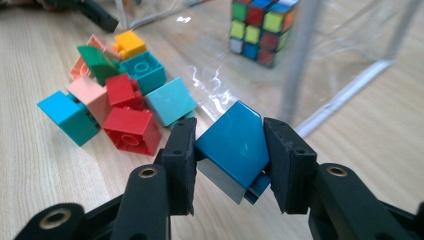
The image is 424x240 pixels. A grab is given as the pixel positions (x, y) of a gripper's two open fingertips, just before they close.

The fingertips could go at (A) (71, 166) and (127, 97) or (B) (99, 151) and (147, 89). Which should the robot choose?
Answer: B

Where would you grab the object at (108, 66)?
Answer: [[96, 155], [148, 87]]

